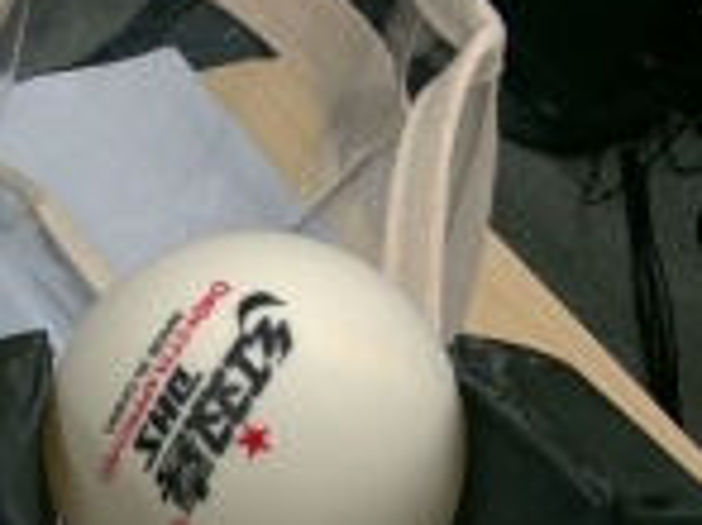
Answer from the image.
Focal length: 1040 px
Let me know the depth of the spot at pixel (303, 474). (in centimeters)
8.0

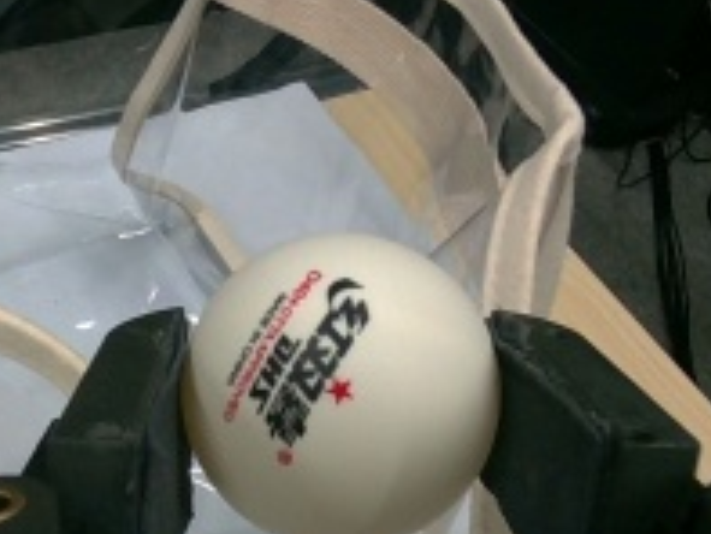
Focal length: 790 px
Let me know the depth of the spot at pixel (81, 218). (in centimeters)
37.8

